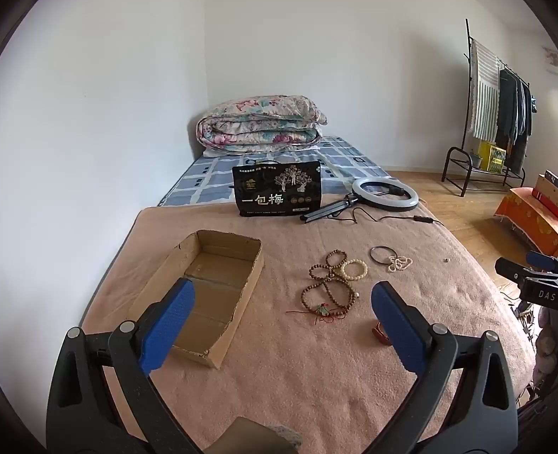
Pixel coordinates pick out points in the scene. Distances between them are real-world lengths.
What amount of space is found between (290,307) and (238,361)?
0.135 meters

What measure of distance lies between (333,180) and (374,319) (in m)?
0.631

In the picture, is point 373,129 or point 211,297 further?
point 373,129

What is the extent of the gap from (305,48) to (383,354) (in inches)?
70.91

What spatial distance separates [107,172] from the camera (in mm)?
452

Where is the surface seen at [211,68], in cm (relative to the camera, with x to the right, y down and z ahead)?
(-51.4, -117.5, 126.2)

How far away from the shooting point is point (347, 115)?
1.542 metres

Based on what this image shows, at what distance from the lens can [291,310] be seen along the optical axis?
36.6 cm

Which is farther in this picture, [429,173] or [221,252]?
[429,173]

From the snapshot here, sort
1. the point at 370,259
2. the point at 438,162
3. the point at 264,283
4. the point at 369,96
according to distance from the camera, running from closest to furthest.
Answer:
the point at 264,283 < the point at 370,259 < the point at 369,96 < the point at 438,162

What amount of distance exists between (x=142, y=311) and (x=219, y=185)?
622 millimetres

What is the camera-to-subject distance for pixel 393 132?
63.75 inches

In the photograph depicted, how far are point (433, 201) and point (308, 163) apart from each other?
4.411ft

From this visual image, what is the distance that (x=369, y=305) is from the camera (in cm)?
36.0

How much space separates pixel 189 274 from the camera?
431 millimetres

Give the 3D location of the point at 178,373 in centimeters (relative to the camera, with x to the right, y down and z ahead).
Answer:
(-15.8, 23.2, 25.9)

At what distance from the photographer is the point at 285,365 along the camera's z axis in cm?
28.1

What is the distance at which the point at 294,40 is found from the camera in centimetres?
118.1

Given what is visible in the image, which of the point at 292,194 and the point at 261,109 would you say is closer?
the point at 292,194

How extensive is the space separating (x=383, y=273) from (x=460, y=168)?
230.9cm

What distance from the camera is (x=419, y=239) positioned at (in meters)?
0.505

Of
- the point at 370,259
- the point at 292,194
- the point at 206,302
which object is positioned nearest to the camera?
the point at 206,302

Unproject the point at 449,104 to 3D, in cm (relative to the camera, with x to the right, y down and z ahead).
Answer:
(171.0, -120.6, 140.5)
